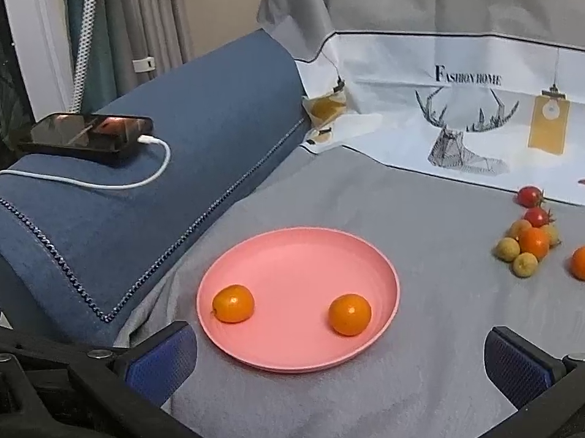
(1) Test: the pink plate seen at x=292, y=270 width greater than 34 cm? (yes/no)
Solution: No
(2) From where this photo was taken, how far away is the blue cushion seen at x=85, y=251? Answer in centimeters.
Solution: 36.7
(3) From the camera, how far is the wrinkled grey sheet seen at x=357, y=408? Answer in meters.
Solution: 0.360
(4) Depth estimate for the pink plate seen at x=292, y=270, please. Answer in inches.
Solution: 19.4
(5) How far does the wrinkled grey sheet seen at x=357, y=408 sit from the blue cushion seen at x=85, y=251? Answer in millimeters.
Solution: 276
